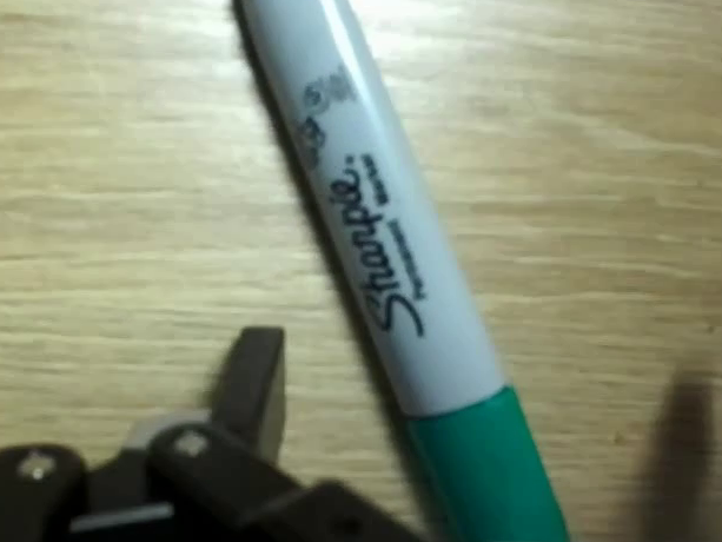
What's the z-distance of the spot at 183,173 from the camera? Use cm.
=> around 15.8 cm
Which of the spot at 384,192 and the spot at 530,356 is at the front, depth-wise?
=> the spot at 384,192
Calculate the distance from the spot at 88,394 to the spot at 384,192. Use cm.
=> around 6.5 cm
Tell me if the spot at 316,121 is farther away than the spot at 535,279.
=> no
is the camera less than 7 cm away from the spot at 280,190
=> no
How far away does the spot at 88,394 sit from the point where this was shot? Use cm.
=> around 15.7 cm
